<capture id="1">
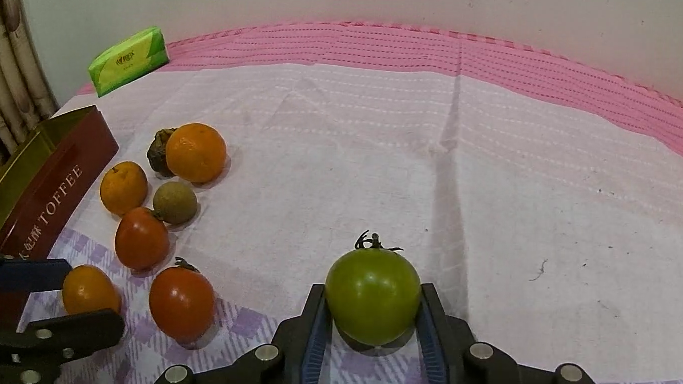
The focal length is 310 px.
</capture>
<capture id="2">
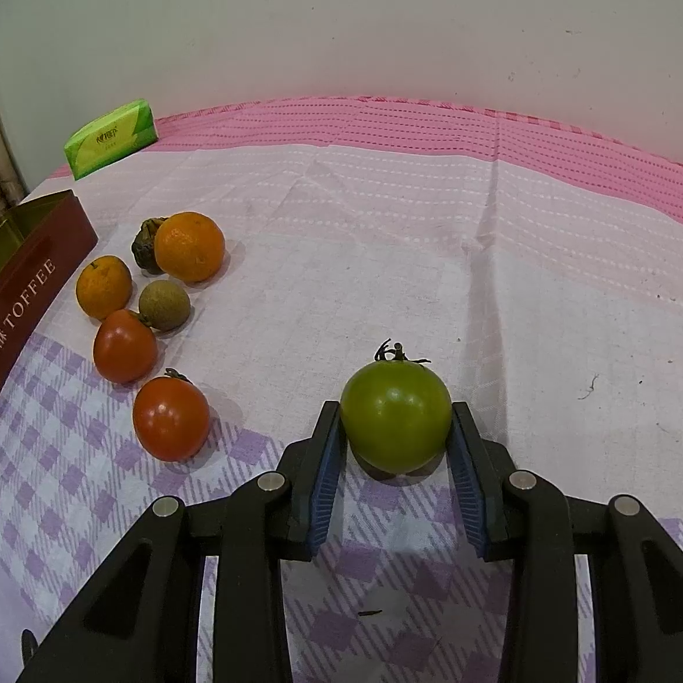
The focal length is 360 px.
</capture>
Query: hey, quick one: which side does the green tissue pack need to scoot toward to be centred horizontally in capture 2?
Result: Right
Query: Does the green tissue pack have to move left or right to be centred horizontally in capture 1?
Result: Right
